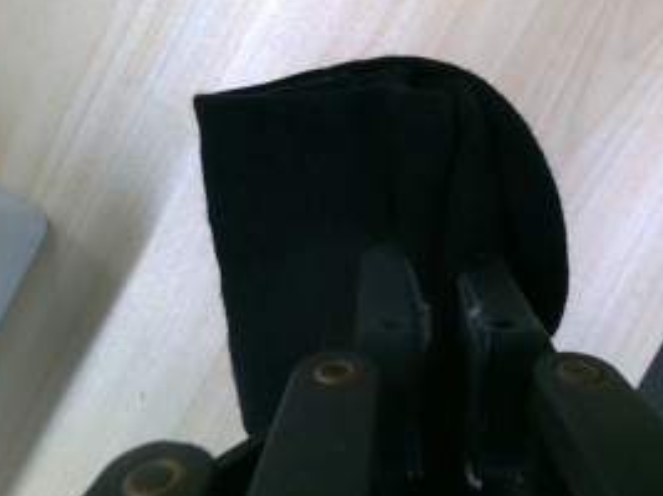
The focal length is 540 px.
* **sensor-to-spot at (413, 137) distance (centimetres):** 11.1
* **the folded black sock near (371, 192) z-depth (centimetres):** 11.8
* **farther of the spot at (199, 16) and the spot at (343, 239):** spot at (199, 16)
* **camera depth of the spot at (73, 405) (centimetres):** 19.0
